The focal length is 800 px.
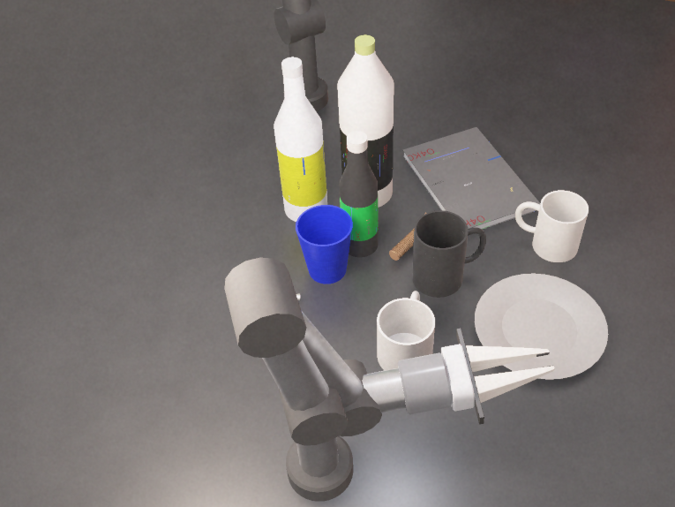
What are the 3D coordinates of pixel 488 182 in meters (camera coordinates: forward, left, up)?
(1.410, -0.264, 0.125)

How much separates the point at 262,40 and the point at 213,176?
435 millimetres

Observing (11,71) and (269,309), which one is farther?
(11,71)

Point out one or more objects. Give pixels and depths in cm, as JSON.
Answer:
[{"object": "mug", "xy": [442, 263], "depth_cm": 120.4}, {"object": "plate", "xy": [543, 322], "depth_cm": 121.9}, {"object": "bottle", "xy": [299, 146], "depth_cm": 125.4}]

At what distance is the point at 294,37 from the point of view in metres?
1.45

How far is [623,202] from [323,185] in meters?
0.52

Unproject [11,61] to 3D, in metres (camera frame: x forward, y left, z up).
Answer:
(1.743, 0.708, 0.416)

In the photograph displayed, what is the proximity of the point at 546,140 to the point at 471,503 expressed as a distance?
735mm

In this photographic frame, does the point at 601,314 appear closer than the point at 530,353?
No

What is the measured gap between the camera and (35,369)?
3.957 ft

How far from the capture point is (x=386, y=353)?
1.14m

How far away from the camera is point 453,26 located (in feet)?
5.77

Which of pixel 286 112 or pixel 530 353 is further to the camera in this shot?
pixel 286 112

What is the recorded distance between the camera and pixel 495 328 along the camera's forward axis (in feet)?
3.97

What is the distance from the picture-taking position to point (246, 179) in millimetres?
1463

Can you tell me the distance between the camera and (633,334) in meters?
1.20

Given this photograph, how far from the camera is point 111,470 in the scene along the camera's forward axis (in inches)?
42.98

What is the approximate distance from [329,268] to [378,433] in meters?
0.28
